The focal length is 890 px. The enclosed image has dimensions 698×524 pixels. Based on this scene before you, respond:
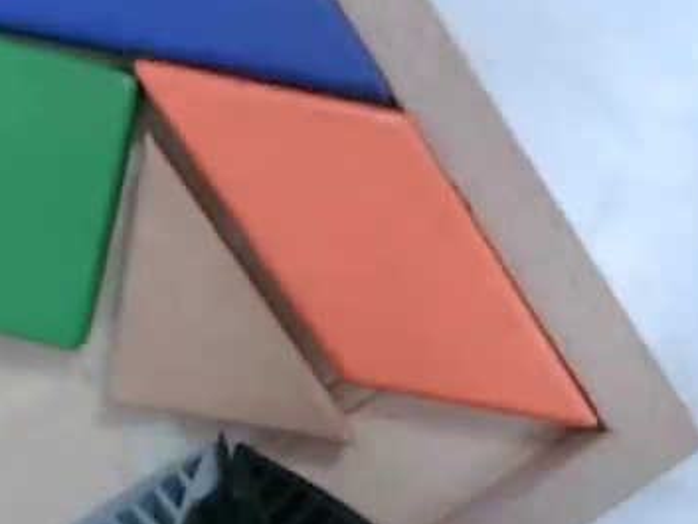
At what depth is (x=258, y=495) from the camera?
0.111 metres

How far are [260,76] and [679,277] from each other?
6.3 cm

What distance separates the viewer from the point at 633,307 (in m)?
0.125

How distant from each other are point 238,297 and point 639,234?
0.179ft

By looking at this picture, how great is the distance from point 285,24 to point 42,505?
7.2cm

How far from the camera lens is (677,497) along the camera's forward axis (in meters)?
0.129

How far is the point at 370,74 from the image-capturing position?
110mm

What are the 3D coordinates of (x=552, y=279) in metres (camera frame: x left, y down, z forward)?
(-0.026, 0.002, 0.116)

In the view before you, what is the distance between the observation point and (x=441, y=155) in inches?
4.44

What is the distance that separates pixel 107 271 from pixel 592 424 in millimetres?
66

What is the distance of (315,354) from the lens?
120mm

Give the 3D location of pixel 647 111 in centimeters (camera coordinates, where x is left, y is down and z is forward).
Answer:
(-3.9, -1.9, 12.2)

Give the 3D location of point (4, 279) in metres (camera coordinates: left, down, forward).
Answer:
(0.042, 0.002, 0.108)

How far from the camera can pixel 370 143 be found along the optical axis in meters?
0.111

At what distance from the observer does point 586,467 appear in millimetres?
119

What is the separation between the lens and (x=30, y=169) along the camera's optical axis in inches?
4.19

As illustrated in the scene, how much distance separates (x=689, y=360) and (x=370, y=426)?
45 mm

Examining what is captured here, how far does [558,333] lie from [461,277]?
0.049 feet
